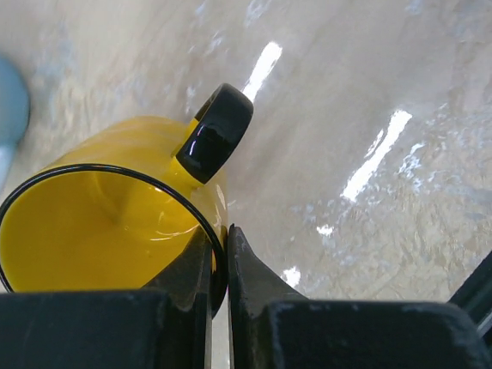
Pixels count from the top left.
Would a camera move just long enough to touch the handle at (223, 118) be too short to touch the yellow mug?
yes

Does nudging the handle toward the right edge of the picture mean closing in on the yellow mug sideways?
no

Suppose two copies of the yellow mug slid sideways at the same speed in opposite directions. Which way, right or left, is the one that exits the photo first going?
left

